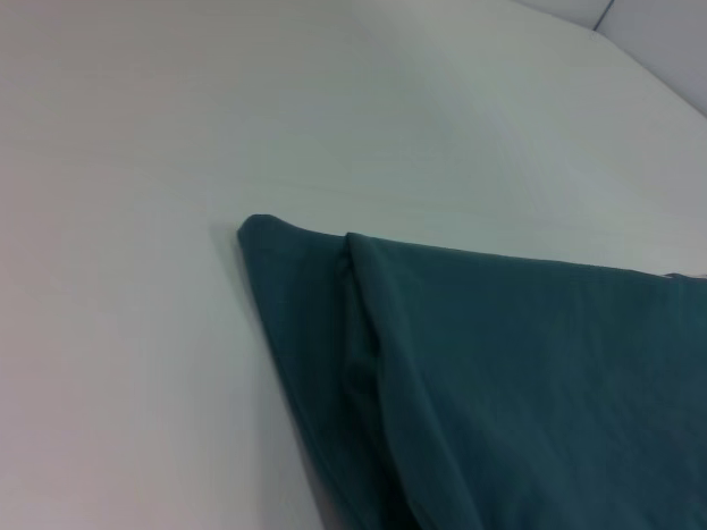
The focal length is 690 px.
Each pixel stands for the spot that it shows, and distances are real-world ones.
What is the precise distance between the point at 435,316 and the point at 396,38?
429 millimetres

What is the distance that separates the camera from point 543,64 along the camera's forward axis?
2.781 ft

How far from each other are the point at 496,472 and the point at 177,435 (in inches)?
4.89

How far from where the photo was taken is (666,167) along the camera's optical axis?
2.389 ft

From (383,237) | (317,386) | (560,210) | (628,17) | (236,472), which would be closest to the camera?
(236,472)

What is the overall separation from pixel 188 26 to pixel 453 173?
218 millimetres

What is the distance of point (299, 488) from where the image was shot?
240 millimetres

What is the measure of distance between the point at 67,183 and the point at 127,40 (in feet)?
0.564

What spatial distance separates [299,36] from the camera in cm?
57.9

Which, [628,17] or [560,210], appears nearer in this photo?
[560,210]

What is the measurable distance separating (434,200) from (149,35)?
0.721 feet

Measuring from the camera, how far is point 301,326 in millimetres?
295

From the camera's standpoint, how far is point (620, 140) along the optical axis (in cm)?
73.2

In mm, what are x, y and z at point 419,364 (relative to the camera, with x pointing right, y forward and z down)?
(28, 297, 43)

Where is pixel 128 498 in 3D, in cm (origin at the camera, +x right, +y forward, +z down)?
(-6.9, 21.1, 7.1)

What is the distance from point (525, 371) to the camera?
1.103 ft

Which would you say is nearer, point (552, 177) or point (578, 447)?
point (578, 447)

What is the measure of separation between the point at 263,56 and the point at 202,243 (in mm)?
247

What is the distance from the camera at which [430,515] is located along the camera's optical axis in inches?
9.07

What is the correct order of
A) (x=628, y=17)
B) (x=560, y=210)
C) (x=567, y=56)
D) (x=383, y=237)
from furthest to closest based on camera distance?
(x=628, y=17) > (x=567, y=56) > (x=560, y=210) > (x=383, y=237)

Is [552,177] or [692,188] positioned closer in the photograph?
[552,177]

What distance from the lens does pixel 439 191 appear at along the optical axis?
463 mm

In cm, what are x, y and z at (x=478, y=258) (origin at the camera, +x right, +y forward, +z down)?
(7.2, 40.0, -0.4)
